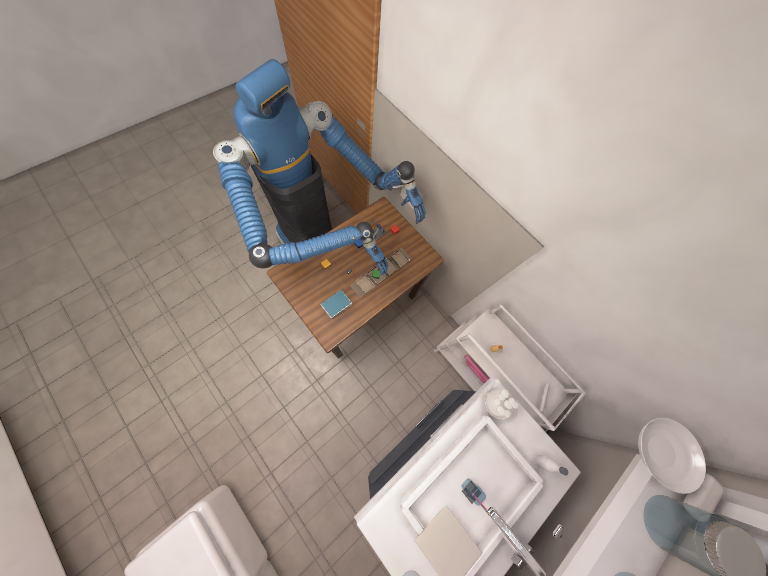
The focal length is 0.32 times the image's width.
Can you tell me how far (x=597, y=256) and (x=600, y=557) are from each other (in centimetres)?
110.3

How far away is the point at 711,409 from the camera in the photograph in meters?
1.033

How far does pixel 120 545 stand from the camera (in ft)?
5.667

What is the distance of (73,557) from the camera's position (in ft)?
5.547

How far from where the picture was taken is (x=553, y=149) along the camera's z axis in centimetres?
92.1

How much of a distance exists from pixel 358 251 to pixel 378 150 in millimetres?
657

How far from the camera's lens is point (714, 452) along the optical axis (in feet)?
3.723

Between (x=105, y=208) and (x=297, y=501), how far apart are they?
296.2 centimetres

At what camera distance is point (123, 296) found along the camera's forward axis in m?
2.228

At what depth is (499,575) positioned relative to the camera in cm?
123.9

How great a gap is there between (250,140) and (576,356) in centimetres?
195.6

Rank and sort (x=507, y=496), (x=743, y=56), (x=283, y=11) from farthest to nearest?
1. (x=283, y=11)
2. (x=507, y=496)
3. (x=743, y=56)

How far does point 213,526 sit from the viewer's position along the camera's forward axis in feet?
5.057

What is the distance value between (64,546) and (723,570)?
322.3 cm

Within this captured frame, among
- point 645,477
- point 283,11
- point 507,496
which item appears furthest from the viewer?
point 283,11

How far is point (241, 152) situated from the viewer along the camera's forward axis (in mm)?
1286

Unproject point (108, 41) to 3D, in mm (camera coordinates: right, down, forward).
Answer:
(-2268, -2029, 2253)

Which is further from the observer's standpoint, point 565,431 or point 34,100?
point 34,100

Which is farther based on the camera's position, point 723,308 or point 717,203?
point 723,308

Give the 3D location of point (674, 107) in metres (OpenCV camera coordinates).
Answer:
(0.693, -0.431, 0.653)

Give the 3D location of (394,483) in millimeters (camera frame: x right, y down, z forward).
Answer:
(51, 952, 1333)

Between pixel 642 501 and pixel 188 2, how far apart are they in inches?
176.41

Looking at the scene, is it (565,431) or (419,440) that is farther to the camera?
(565,431)
